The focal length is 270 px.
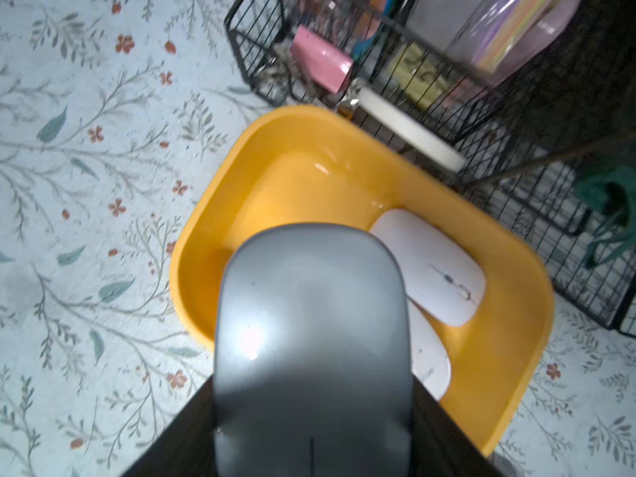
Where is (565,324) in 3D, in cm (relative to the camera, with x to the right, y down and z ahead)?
(24.2, 7.8, 26.2)

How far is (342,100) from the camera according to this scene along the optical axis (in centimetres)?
21.2

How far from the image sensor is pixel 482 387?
20.0 cm

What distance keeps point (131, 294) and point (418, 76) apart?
0.984 ft

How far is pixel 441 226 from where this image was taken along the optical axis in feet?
0.72

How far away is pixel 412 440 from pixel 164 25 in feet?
1.06

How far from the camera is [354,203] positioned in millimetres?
242

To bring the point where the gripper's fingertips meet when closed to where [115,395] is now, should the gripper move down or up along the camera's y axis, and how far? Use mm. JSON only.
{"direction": "down", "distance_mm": 74}

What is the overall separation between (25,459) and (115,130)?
265 millimetres

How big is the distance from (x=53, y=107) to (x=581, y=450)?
22.36 inches

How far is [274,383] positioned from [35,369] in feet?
0.91

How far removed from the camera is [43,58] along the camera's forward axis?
22.8cm

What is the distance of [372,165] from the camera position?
198 millimetres

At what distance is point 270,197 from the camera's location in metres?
0.24

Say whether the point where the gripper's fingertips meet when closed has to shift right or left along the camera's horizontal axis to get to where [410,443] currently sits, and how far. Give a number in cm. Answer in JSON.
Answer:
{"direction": "right", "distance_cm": 2.5}

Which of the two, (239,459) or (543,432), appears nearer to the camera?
(239,459)

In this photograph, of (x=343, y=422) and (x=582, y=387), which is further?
(x=582, y=387)

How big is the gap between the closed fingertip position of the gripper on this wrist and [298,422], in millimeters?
26

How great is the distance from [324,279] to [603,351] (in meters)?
0.35

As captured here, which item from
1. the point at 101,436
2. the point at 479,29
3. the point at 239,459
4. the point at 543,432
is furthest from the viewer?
the point at 543,432

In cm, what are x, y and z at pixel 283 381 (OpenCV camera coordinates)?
(-0.9, 3.5, 7.1)

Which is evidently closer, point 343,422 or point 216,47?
point 343,422

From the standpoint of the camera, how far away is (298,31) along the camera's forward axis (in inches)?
7.81

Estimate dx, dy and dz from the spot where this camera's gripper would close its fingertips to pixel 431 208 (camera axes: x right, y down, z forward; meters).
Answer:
(0.086, -0.071, 0.107)

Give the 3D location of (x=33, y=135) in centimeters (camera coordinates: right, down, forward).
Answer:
(-24.3, -8.2, 22.7)

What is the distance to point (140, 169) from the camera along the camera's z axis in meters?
0.23

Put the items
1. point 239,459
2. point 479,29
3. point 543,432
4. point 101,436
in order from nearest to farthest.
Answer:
point 239,459
point 479,29
point 101,436
point 543,432
